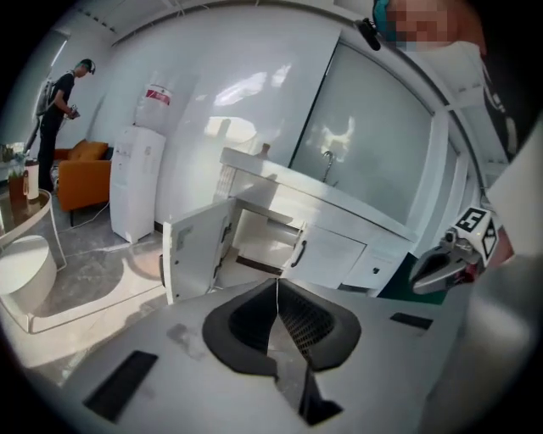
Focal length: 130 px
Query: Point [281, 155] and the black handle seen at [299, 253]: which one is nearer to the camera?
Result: black handle seen at [299, 253]
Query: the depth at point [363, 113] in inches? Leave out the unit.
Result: 32.7
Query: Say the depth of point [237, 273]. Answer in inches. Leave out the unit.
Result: 26.9
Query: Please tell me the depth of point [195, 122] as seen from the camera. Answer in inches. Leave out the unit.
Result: 29.3
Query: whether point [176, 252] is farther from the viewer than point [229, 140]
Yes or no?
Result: no
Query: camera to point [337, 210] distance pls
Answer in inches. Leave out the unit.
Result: 16.7
